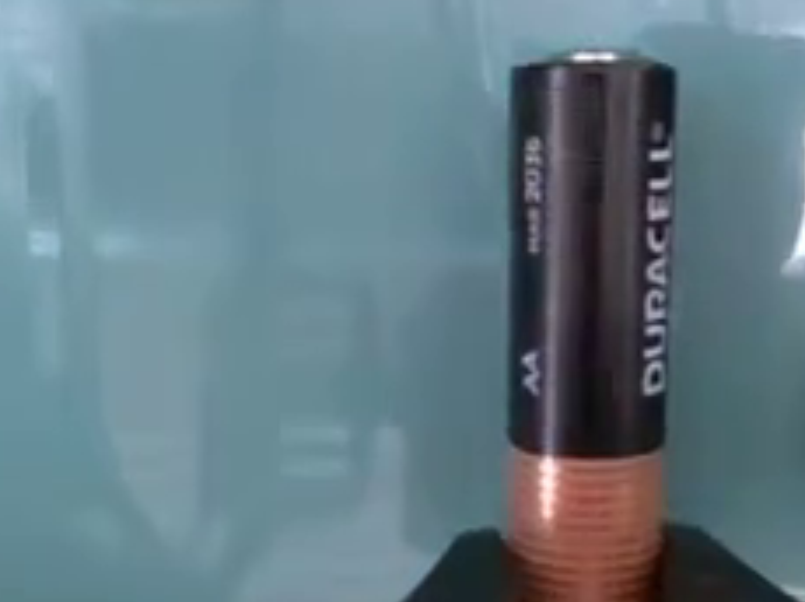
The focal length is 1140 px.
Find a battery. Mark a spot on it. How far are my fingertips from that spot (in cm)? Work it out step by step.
Where the fingertips would meet: at (566, 588), depth ≈ 10.9 cm
Battery: at (596, 99), depth ≈ 8.5 cm
Ahead = object depth - fingertip depth = 8.5 - 10.9 = -2.4 cm
Right of the fingertips ≈ 0.0 cm
Down from the fingertips ≈ -4.1 cm
Total distance = √(ahead² + right² + down²) = √((-2.4)² + 0.0² + (-4.1)²) = 4.8 cm
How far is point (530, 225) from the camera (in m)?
0.091
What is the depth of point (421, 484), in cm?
11.9
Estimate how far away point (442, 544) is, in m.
0.120
